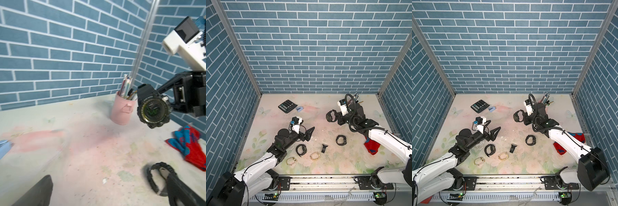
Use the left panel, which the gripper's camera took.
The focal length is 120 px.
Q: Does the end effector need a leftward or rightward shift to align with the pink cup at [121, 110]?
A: right
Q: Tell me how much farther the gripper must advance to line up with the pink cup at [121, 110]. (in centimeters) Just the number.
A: 35.7
